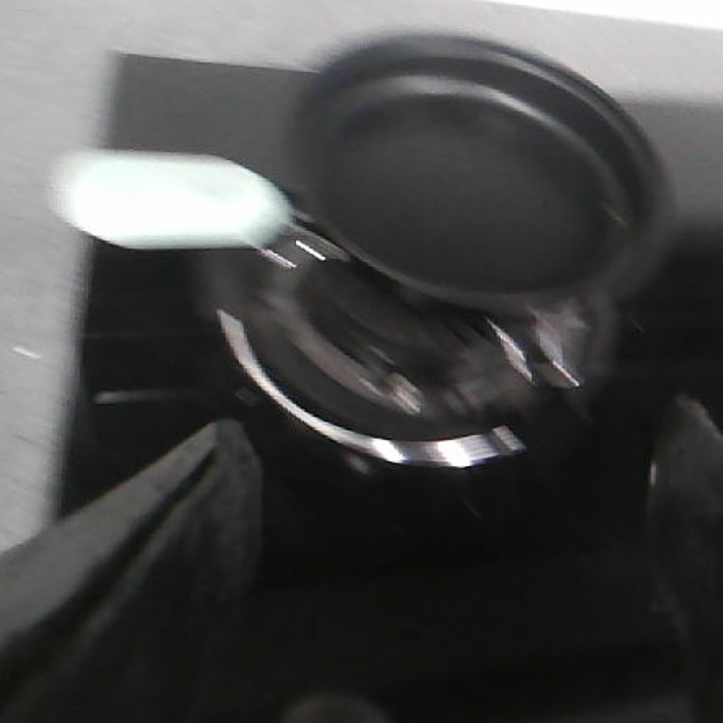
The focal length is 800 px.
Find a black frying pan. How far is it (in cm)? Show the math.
Position in the image: (468, 167)
Edge pixels: (298, 138), (666, 212)
Size in pixels = √((666 − 298)² + (212 − 138)²) = 375 px
Actual size ≈ 15.3 cm
Distance = focal length × actual size ÷ size in pixels = 800 × 15.3 ÷ 375 = 32.6 cm
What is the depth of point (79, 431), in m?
0.308
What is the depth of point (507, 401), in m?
0.343
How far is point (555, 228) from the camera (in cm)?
34.7
